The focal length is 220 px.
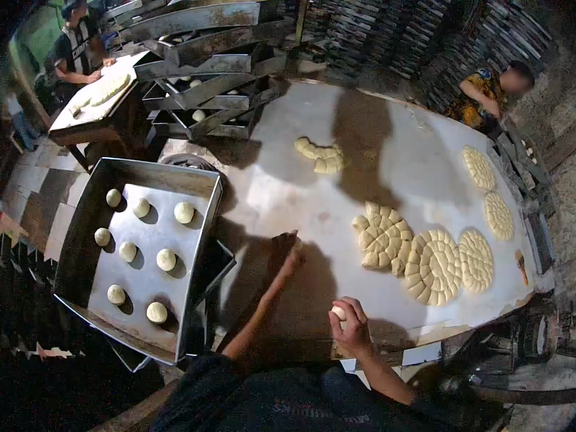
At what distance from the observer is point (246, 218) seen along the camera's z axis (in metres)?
0.641

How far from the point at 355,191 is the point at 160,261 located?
1.988ft

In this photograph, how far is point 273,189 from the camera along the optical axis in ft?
2.271

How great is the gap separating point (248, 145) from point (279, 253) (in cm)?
41.6

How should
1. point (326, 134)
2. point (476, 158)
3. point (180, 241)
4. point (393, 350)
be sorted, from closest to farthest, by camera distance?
point (180, 241) < point (393, 350) < point (326, 134) < point (476, 158)

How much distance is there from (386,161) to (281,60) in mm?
2907

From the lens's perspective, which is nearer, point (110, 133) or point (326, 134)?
point (326, 134)

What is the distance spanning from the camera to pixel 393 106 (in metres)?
0.983

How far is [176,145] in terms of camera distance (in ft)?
2.387

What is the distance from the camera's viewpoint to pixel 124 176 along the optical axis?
46.9cm

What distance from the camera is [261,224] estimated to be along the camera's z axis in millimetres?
642

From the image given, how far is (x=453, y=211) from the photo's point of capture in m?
0.755

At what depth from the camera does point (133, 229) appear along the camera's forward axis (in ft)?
1.485

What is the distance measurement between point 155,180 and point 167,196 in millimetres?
55

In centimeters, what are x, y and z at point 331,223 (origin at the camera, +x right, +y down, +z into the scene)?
(13.1, 2.4, 66.3)

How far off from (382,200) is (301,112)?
1.584 ft

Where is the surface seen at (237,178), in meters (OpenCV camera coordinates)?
(-0.165, -0.121, 0.699)

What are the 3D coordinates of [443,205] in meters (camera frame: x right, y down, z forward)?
(0.652, -0.043, 0.765)

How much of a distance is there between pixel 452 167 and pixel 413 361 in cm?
148.8

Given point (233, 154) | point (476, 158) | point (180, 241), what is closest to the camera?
point (180, 241)

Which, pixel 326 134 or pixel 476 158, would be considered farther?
pixel 476 158

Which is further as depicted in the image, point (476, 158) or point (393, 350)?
point (476, 158)

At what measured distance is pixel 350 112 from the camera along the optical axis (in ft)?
2.920
